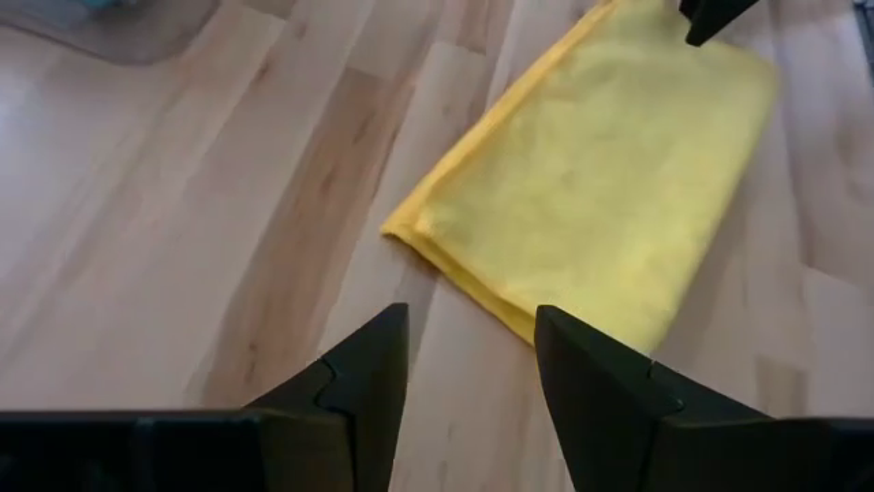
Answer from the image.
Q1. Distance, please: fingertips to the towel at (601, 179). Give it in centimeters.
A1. It measures 19.5 cm.

